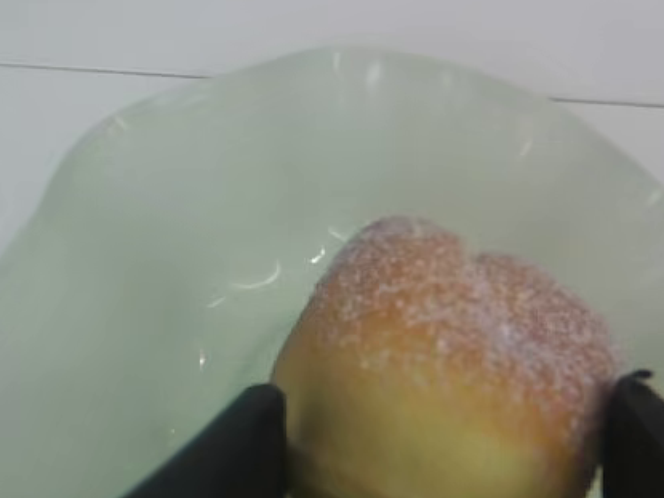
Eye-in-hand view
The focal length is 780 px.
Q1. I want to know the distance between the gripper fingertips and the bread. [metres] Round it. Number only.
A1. 0.02

